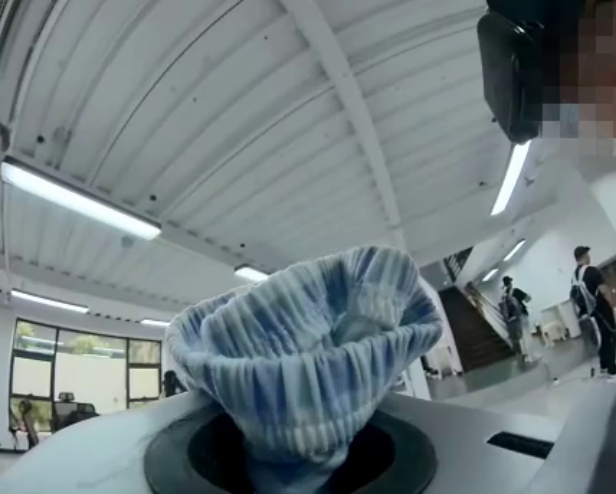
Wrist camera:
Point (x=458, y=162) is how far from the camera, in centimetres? 210.4 centimetres
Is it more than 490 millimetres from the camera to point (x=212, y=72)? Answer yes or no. Yes
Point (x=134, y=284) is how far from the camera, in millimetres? 2689 millimetres
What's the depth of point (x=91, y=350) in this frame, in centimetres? 297.5 centimetres
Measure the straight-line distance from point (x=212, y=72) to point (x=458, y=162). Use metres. 2.392 metres
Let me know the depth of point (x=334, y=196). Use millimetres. 2236 millimetres
